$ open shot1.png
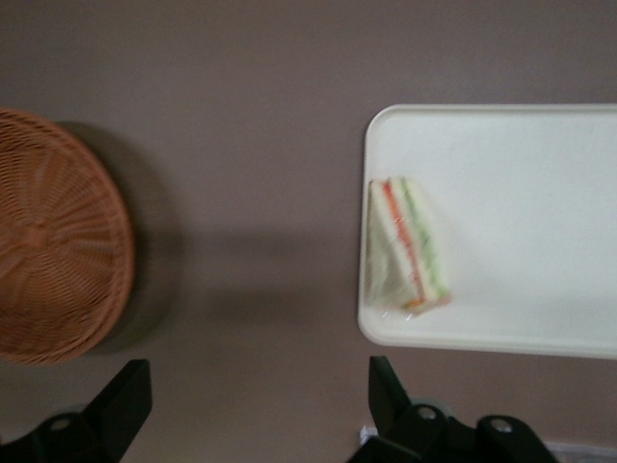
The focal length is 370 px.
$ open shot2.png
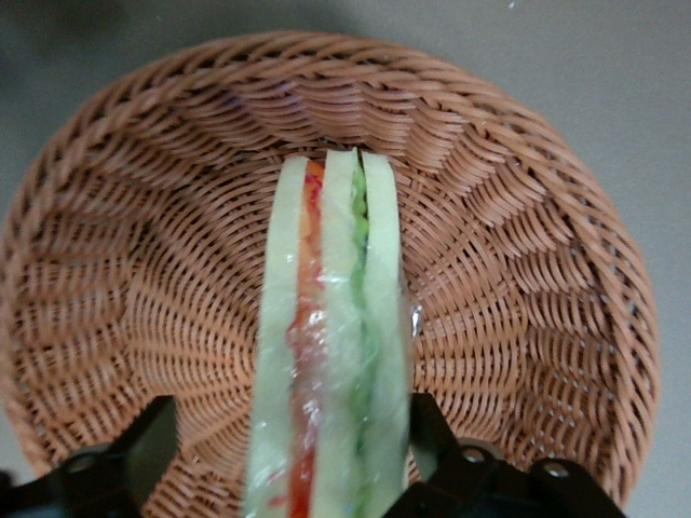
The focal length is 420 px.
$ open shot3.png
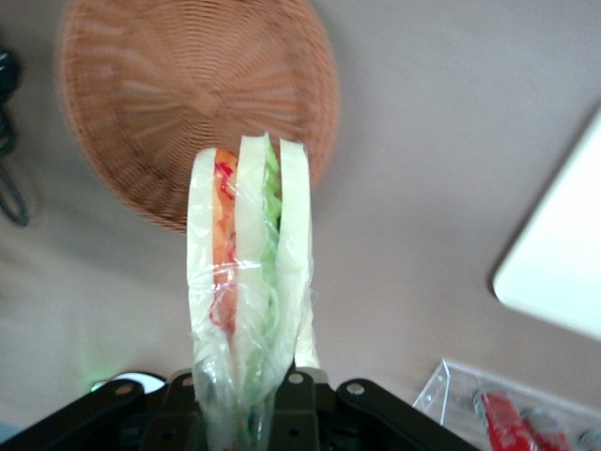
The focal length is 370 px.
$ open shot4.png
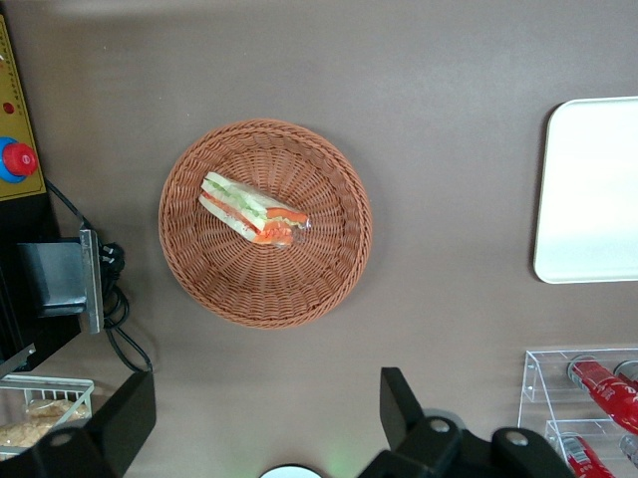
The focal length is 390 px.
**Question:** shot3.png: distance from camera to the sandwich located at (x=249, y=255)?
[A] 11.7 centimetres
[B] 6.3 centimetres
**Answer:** [A] 11.7 centimetres

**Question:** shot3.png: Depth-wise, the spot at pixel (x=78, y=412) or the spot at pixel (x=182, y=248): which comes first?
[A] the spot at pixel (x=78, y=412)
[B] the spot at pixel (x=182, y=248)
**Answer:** [A] the spot at pixel (x=78, y=412)

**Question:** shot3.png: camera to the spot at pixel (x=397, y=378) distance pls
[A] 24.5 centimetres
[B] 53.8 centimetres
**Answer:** [B] 53.8 centimetres

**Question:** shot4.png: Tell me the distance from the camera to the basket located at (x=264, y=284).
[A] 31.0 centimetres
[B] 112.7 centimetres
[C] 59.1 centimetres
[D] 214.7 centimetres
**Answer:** [C] 59.1 centimetres

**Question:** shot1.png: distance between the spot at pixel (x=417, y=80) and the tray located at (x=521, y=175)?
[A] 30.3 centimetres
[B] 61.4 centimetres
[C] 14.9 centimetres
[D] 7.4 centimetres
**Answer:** [C] 14.9 centimetres

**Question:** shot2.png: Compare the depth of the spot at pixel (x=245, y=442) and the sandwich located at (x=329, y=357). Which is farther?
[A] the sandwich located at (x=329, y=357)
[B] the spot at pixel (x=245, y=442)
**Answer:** [B] the spot at pixel (x=245, y=442)

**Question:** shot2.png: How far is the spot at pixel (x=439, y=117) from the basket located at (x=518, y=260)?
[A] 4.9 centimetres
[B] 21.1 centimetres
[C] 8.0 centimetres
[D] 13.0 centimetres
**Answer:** [C] 8.0 centimetres

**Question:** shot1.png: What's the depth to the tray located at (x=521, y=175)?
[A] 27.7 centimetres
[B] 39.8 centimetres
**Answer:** [B] 39.8 centimetres

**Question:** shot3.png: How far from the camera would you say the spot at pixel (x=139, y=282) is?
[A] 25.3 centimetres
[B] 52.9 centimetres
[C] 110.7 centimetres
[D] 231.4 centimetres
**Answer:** [B] 52.9 centimetres

